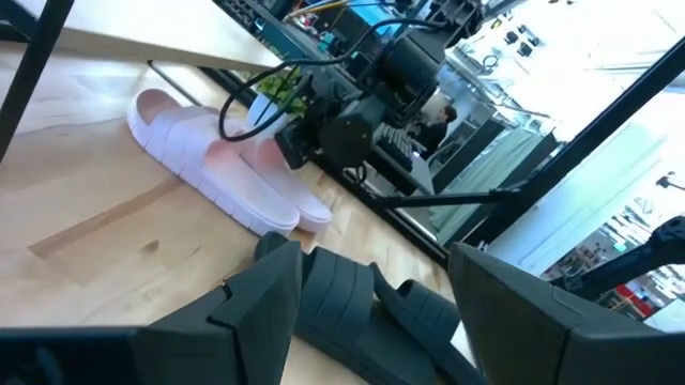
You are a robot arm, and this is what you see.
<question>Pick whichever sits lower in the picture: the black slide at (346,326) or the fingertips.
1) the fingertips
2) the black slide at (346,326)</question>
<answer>2</answer>
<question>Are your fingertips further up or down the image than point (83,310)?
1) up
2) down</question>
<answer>1</answer>
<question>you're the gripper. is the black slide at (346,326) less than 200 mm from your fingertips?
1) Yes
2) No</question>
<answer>2</answer>
